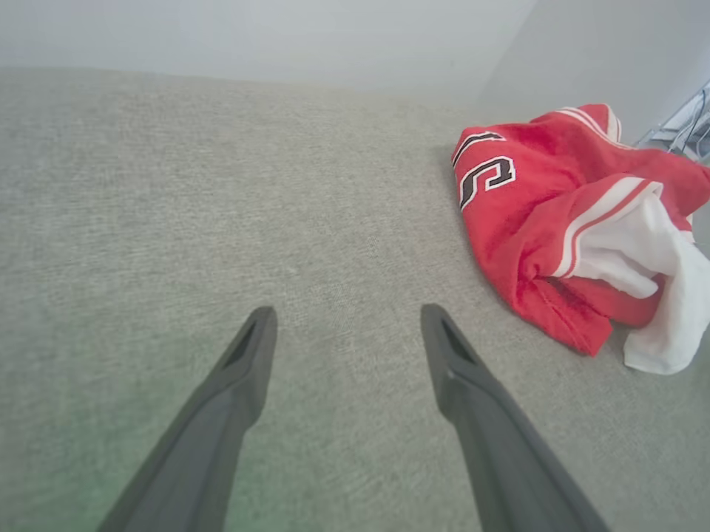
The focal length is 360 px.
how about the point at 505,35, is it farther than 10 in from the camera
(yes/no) yes
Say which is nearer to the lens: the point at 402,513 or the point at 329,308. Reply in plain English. Between the point at 402,513 and the point at 329,308, the one closer to the camera is the point at 402,513.
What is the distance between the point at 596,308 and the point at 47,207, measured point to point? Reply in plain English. In the real scene, the point at 596,308 and the point at 47,207 are separated by 10.9 in, point to point.
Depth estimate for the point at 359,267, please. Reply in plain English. From the lens, the point at 359,267 is about 7.1 in away.
